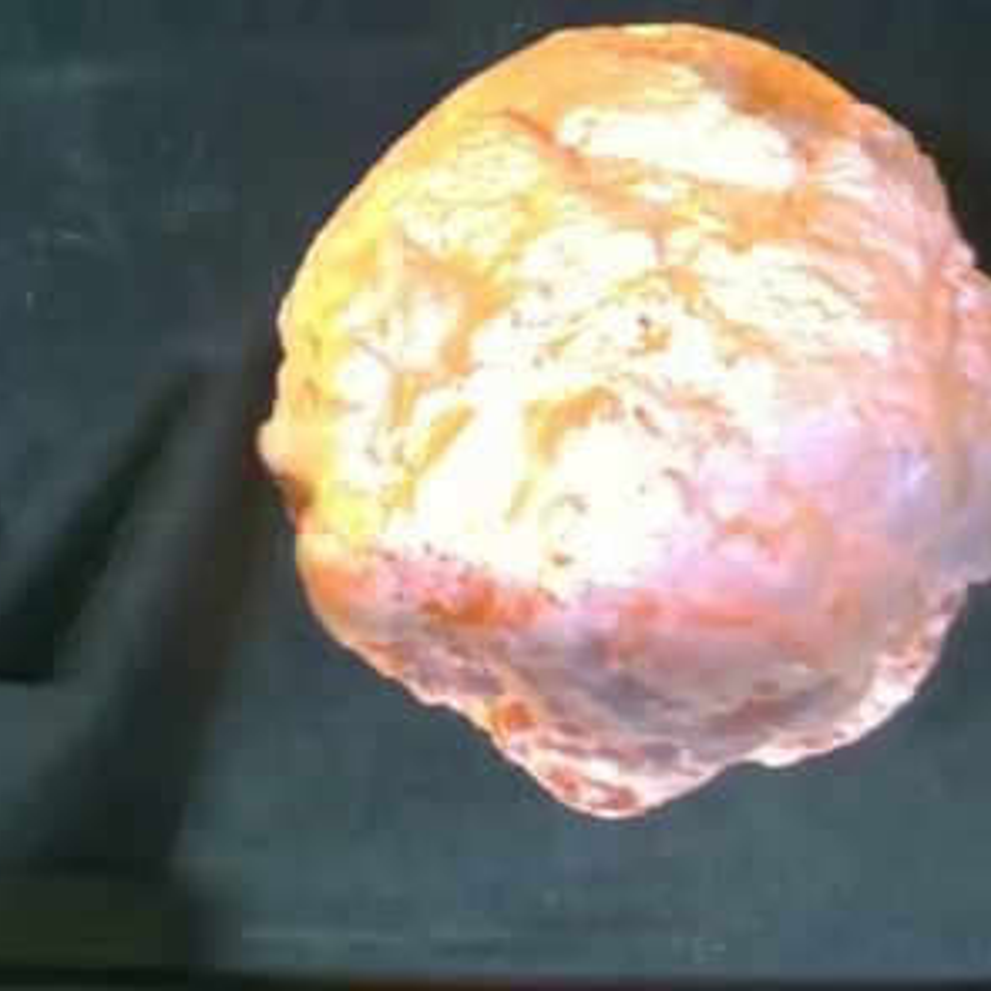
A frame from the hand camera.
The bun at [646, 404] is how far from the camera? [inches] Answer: about 3.4 in
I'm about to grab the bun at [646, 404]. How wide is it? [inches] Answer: about 2.7 in
